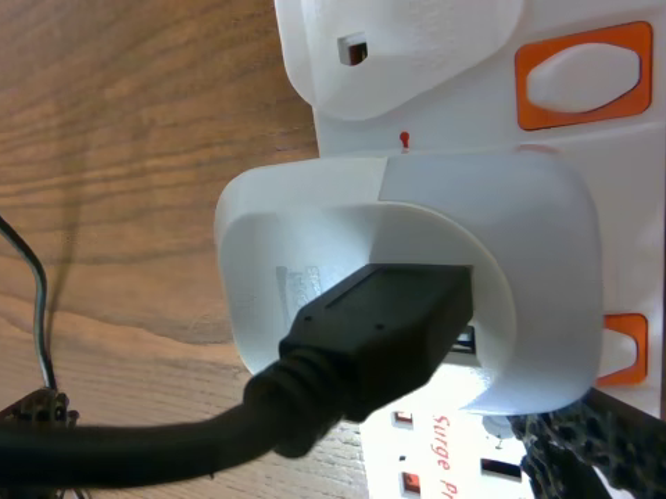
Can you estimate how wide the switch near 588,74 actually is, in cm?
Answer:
1.2 cm.
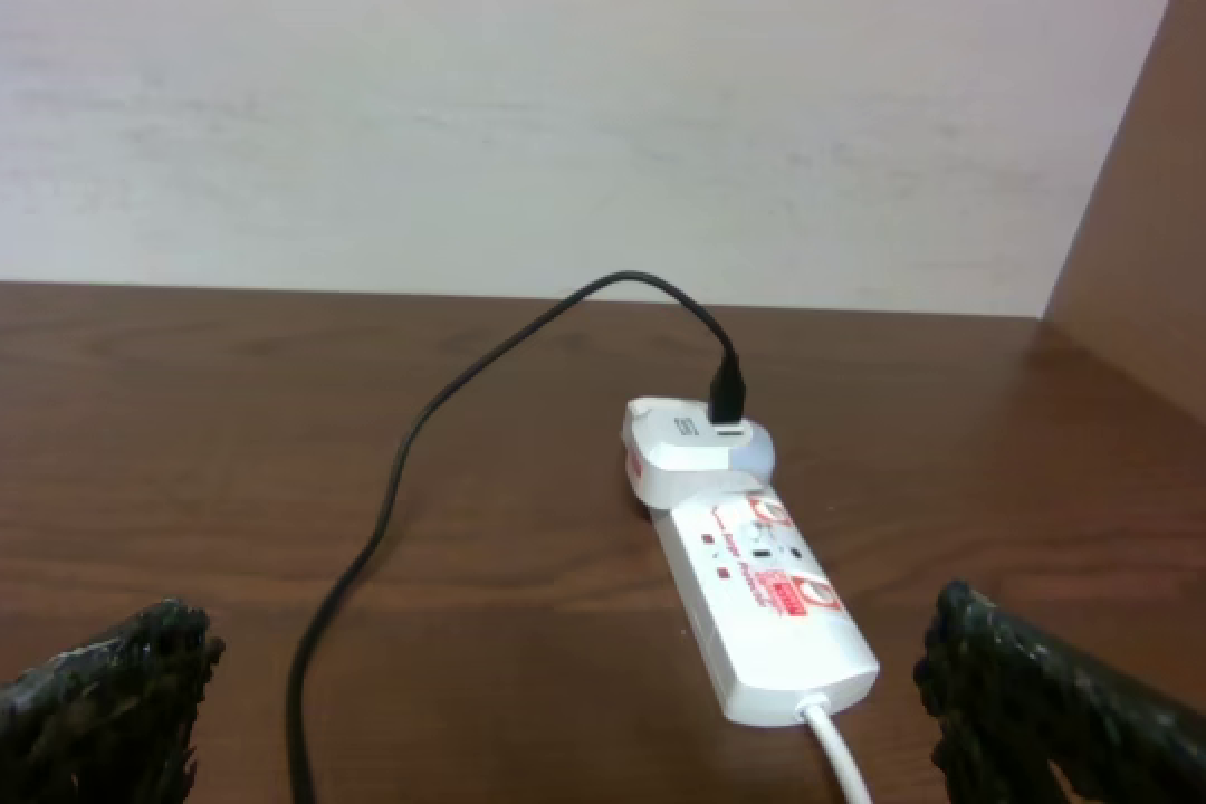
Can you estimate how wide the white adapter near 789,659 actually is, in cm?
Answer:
6.3 cm.
